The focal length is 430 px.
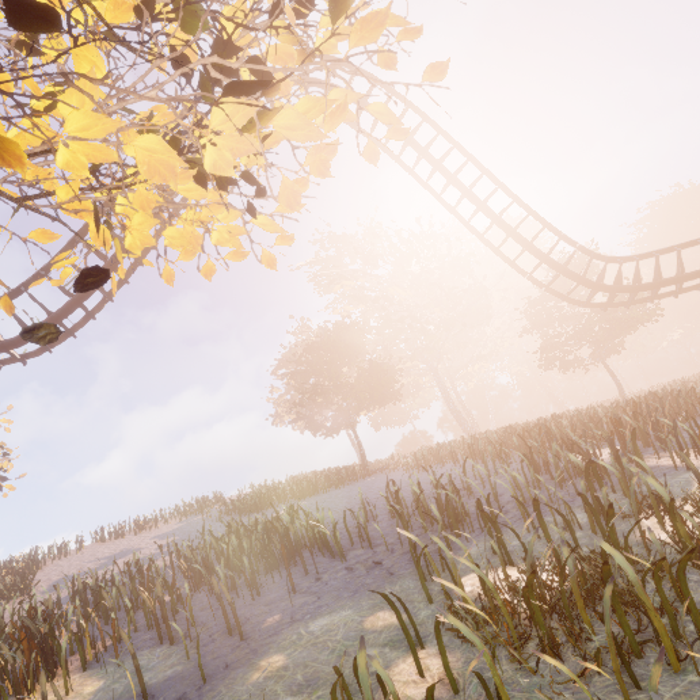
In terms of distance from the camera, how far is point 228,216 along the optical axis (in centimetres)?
675

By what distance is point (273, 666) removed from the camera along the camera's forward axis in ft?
17.7

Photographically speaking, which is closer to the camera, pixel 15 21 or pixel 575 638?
pixel 15 21

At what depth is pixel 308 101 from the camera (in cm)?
495

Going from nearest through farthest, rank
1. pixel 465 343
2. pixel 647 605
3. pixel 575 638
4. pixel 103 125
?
pixel 647 605 → pixel 103 125 → pixel 575 638 → pixel 465 343

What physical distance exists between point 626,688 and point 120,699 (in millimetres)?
6397

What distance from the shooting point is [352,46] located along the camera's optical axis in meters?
4.61

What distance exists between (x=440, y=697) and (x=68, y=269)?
6.87 metres

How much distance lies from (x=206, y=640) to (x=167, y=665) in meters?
0.68

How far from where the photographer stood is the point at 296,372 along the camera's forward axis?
32838 mm

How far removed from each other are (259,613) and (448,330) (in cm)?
3414

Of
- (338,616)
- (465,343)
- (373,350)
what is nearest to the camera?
(338,616)

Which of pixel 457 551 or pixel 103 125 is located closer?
pixel 103 125

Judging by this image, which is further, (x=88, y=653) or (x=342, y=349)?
(x=342, y=349)

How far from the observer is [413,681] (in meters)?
4.22

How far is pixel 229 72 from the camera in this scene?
5.20 meters

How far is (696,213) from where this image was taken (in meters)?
63.4

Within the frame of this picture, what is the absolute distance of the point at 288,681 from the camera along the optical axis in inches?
194

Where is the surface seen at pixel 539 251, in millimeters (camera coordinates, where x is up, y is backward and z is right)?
(4077, -18613, 7947)

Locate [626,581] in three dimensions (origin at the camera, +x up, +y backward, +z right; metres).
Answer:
(-2.68, -4.92, 3.18)

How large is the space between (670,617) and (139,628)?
9.65 meters

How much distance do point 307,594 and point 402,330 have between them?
112ft

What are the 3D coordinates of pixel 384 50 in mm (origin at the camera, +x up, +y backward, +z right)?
(3121, -4731, 359)
